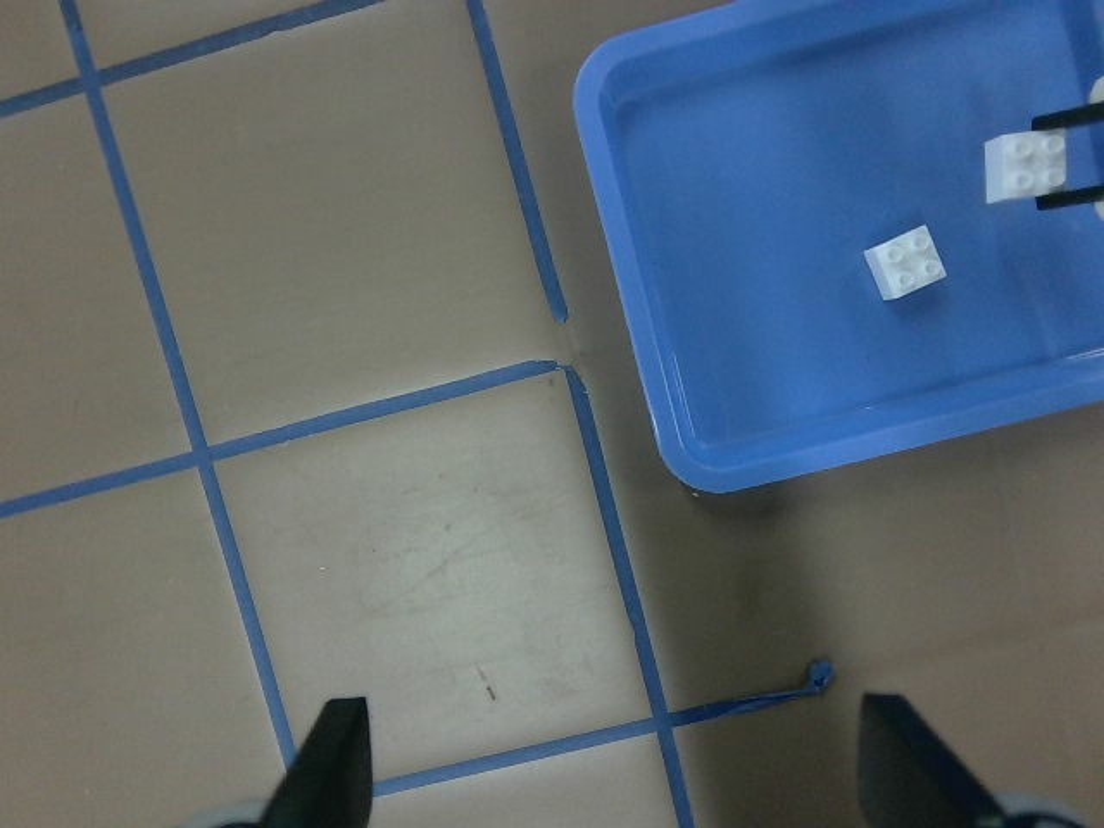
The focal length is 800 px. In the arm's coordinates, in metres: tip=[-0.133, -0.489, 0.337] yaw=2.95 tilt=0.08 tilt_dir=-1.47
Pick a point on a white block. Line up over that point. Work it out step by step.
White block: at (906, 266)
Spot straight below the gripper: (594, 490)
Gap right in the image ~ 0.184 m
Gap up in the image ~ 0.130 m
Image right, in the arm's axes = (cos(yaw), sin(yaw)) = (cos(2.95), sin(2.95)) = (-0.982, 0.190)
Image up, in the arm's axes = (-sin(yaw), cos(yaw)) = (-0.190, -0.982)
Move = gap right * image right + gap up * image up = 0.184 * (-0.982, 0.190) + 0.130 * (-0.190, -0.982) = (-0.205, -0.093) m
Goal = tip + move = (-0.133, -0.489) + (-0.205, -0.093) = (-0.338, -0.582) m
Distance to move = sqrt((-0.205)**2 + (-0.093)**2) = 0.225 m
Lined up before moving (within 0.02 m)? 0.225 >= 0.02, so no
